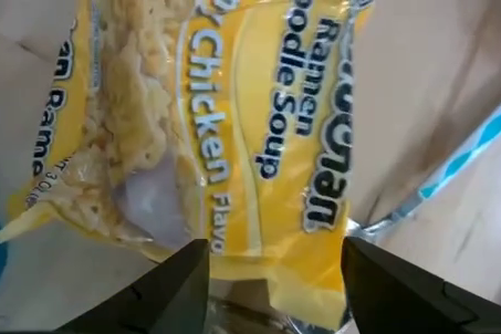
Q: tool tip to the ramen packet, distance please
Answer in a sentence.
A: Right now, the ramen packet is 1.7 inches from the gripper tips.
